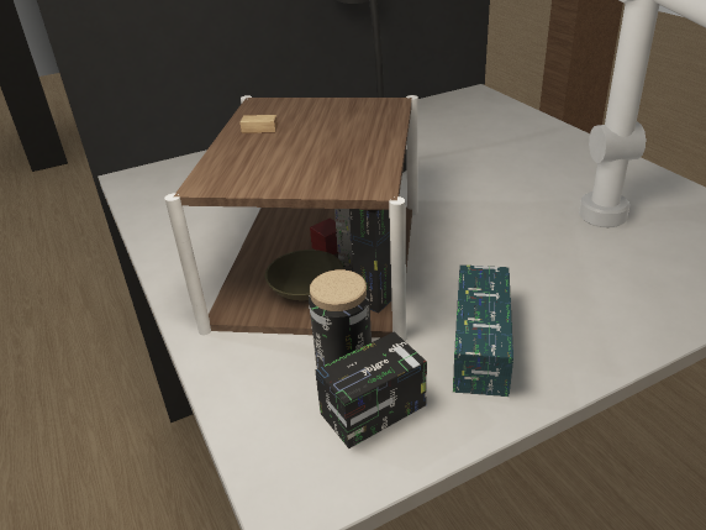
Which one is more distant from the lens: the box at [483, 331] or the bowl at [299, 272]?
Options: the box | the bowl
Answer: the bowl
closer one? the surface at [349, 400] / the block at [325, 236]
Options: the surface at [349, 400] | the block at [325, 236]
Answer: the surface at [349, 400]
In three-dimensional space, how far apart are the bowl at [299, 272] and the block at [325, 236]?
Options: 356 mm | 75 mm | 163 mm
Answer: 75 mm
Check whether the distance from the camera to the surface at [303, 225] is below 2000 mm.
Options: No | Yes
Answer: Yes
